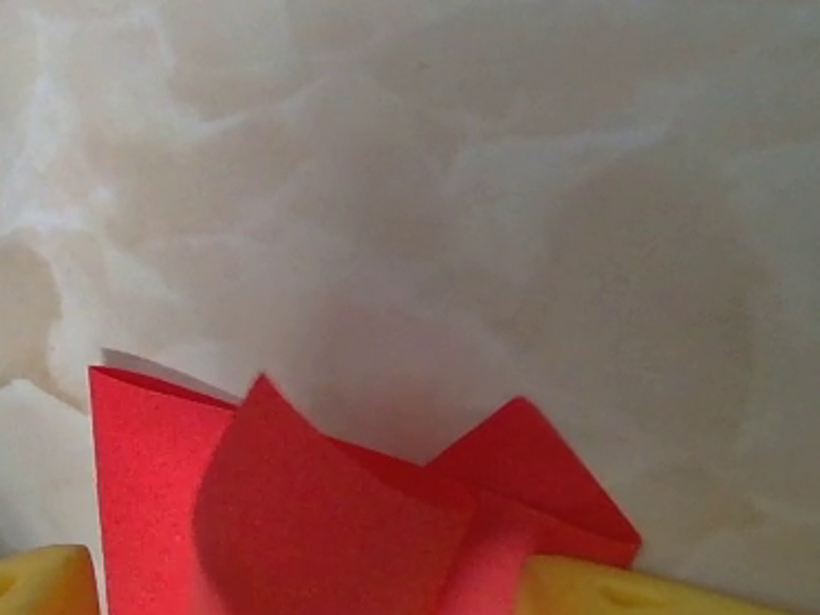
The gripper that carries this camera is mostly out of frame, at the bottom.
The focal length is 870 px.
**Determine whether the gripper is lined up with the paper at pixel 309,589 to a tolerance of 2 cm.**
Yep.

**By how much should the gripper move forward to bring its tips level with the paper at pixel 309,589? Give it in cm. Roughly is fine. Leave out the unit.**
1

